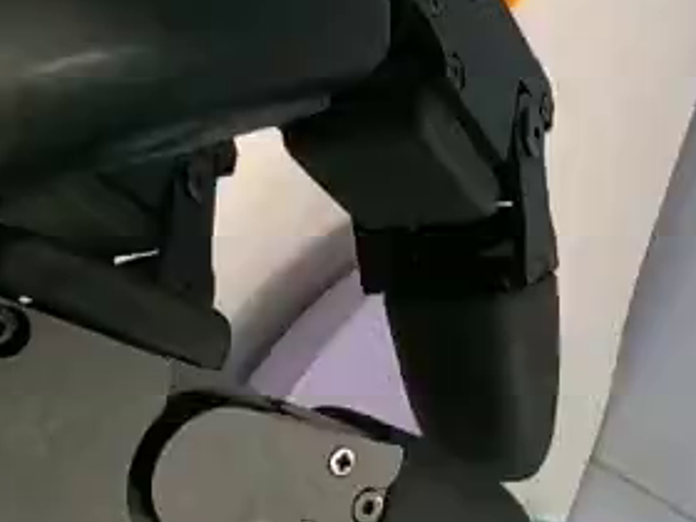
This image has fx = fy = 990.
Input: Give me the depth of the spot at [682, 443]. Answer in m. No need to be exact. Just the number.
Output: 0.58
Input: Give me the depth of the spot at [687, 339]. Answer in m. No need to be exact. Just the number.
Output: 0.57
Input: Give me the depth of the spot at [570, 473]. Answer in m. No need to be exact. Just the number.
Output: 0.60
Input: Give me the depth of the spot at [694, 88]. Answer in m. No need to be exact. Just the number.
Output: 0.49
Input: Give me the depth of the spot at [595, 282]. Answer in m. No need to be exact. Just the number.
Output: 0.49
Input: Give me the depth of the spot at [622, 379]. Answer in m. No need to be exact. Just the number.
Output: 0.60
